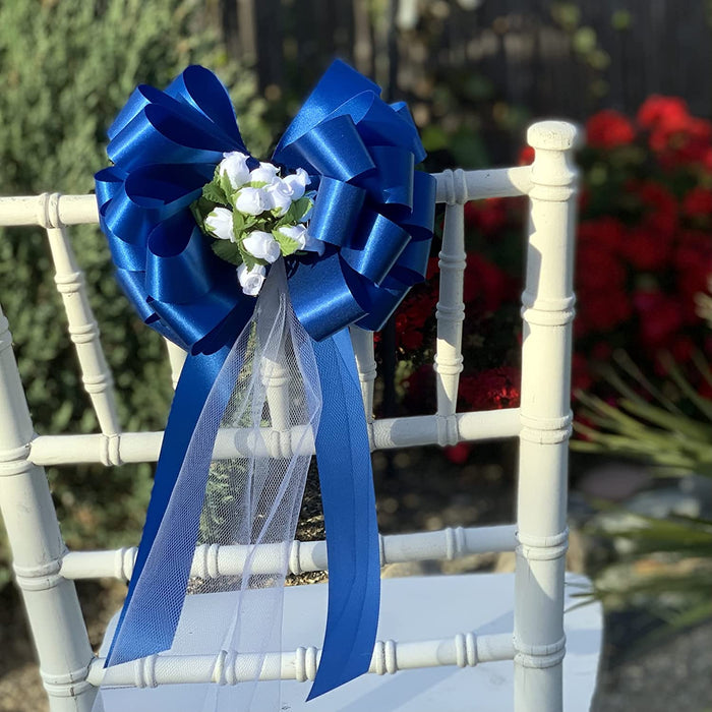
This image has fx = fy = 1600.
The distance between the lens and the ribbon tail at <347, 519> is 1069 mm.
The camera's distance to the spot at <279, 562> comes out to 1079 mm.
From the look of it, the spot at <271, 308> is 1038 mm from the camera.
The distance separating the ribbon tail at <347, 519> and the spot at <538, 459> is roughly 144 mm.
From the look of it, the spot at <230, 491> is 1082 mm from the camera.
